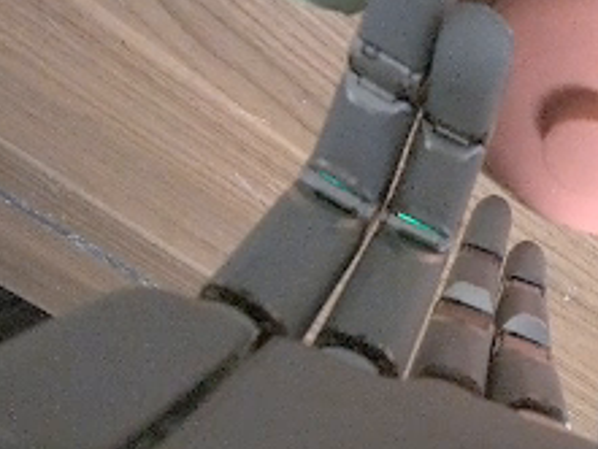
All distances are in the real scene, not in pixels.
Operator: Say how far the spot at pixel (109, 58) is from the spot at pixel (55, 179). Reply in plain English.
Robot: approx 15.4 cm
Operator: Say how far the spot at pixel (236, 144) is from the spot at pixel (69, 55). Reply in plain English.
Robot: approx 8.0 cm
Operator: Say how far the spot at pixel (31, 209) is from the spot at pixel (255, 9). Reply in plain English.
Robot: approx 32.6 cm
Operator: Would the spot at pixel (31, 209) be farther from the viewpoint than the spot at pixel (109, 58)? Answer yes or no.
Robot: yes
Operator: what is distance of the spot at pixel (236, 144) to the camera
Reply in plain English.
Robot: Maybe 29.3 cm.
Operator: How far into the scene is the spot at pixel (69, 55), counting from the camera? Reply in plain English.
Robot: 31.4 cm or so.
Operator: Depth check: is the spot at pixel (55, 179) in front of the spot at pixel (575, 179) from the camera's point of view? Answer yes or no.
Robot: no
